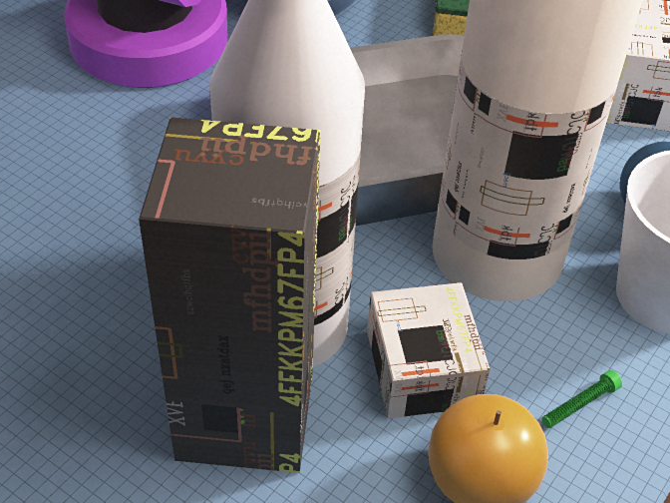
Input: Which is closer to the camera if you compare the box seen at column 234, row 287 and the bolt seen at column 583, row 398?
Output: the box
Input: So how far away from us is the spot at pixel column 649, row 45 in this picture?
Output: 743 mm
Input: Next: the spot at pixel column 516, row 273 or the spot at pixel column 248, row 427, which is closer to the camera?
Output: the spot at pixel column 248, row 427
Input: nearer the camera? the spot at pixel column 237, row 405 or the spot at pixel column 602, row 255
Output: the spot at pixel column 237, row 405
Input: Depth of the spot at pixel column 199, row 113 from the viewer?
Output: 774 mm
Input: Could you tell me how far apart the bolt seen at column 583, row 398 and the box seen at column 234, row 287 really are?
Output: 246 mm
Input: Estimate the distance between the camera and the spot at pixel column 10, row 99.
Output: 777 mm
